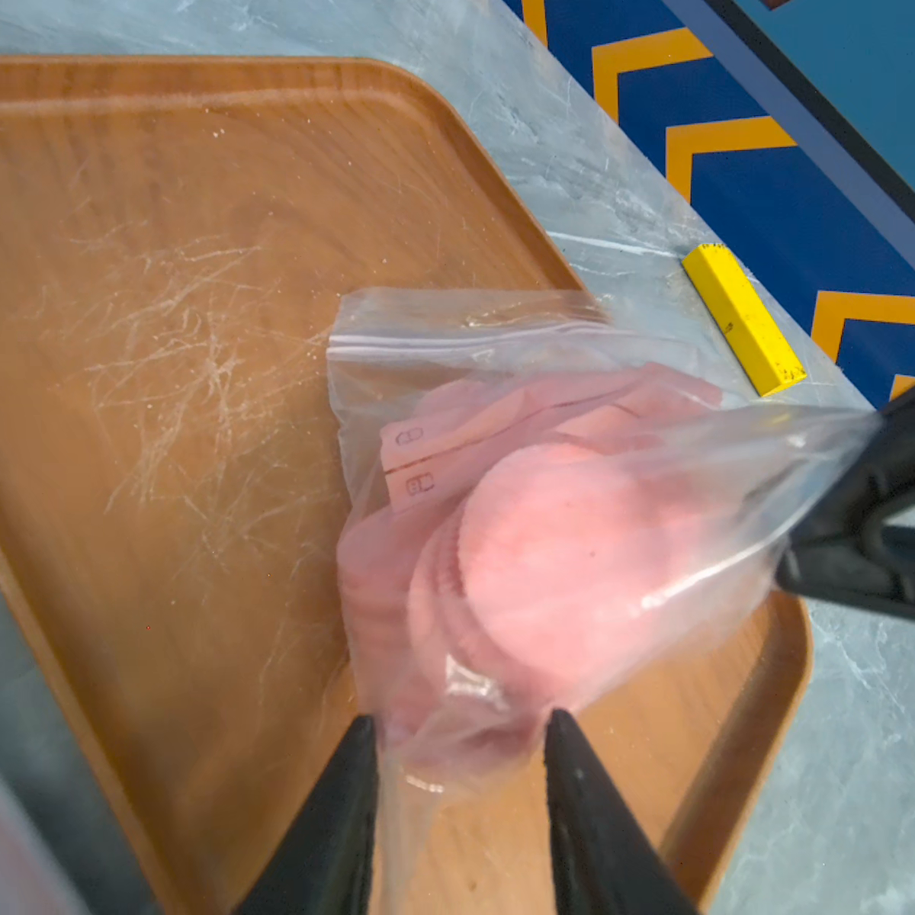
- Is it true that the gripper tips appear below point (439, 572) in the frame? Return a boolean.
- True.
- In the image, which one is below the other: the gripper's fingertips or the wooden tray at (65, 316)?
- The gripper's fingertips.
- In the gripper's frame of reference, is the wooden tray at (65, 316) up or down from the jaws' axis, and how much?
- Up: 54 mm.
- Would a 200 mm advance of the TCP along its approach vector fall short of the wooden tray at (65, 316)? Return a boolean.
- False
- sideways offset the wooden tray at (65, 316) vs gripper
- Left: 112 mm.
